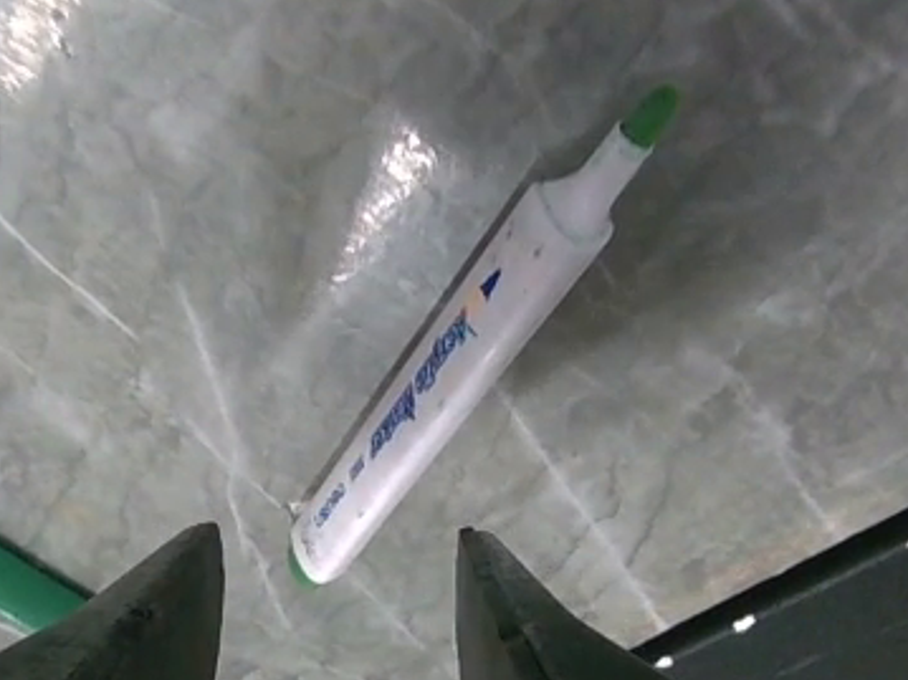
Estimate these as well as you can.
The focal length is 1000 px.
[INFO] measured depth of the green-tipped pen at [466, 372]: 16 centimetres
